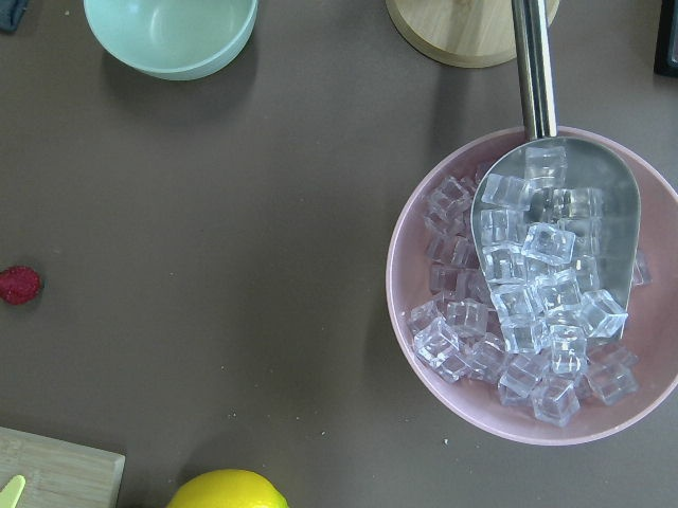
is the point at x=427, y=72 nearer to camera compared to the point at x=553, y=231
no
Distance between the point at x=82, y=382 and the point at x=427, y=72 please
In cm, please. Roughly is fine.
39
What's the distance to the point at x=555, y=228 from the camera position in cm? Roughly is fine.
31
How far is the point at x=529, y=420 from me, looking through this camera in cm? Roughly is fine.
33
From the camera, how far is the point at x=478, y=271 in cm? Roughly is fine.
35
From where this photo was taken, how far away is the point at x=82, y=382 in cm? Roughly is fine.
40
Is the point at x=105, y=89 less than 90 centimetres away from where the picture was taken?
yes
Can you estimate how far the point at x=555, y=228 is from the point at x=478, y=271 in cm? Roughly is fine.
6
